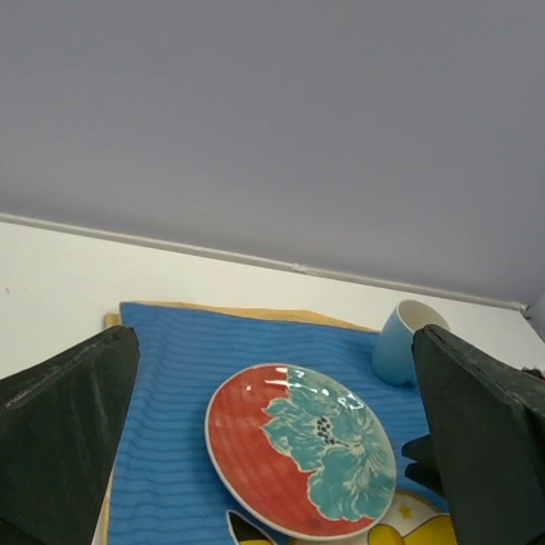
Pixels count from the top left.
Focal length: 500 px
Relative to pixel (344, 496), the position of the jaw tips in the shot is higher.
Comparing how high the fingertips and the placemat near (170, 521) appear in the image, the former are higher.
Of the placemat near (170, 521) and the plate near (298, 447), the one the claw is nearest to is the placemat.
